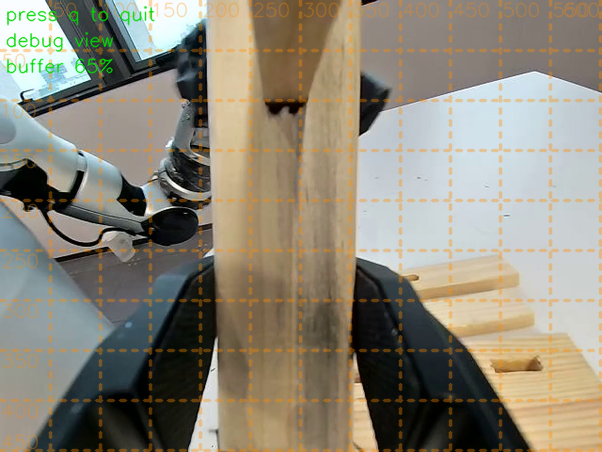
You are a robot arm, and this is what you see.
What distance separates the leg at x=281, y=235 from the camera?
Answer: 8.2 centimetres
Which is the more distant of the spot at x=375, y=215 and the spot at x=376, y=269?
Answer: the spot at x=375, y=215
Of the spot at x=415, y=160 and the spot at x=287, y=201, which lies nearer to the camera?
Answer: the spot at x=287, y=201
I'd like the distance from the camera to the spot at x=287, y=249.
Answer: 8.2 centimetres
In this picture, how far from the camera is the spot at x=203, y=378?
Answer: 8.0 centimetres
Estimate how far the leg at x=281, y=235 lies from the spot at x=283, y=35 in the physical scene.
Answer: 4.8 centimetres
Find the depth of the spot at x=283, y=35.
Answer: 6.3 centimetres
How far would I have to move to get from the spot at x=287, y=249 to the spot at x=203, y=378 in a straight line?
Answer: 4.3 centimetres
